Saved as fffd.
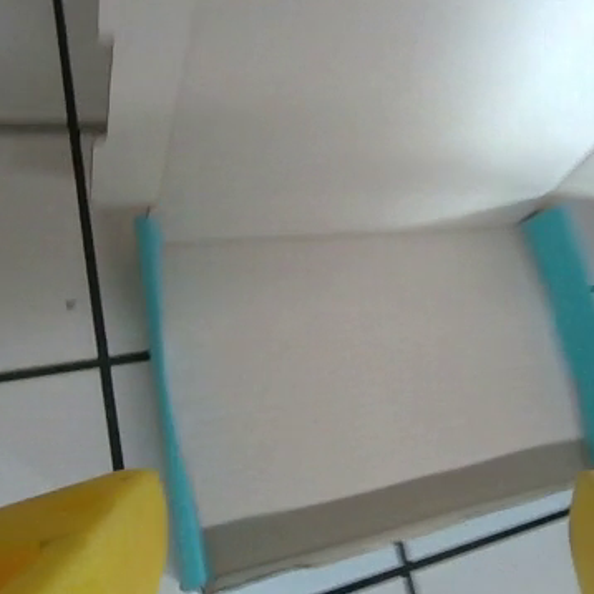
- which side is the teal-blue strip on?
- left
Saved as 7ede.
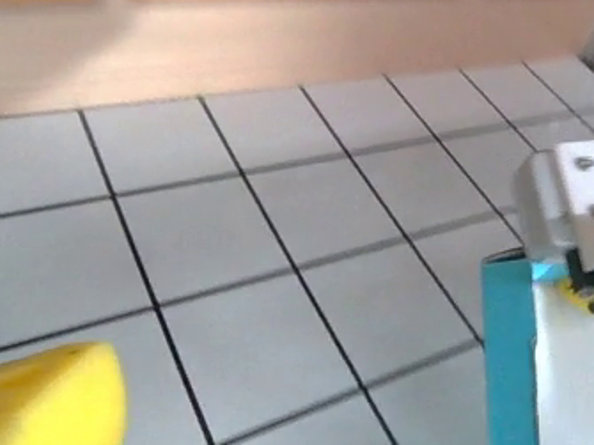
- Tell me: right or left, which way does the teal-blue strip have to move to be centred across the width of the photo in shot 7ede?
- left
